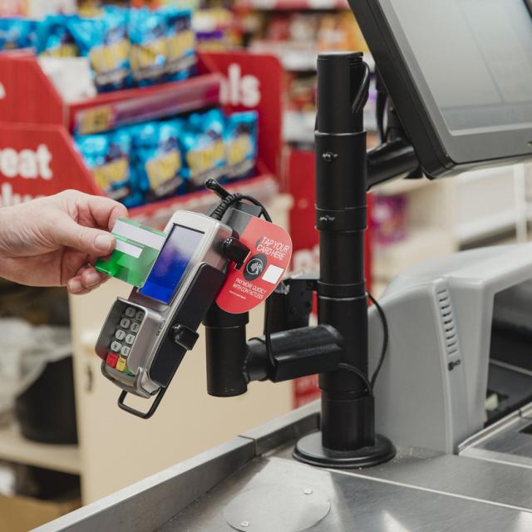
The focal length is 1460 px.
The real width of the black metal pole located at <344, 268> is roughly 0.04 metres.
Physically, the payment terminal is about 0.18 metres in length.
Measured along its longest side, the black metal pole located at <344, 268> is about 0.41 metres.
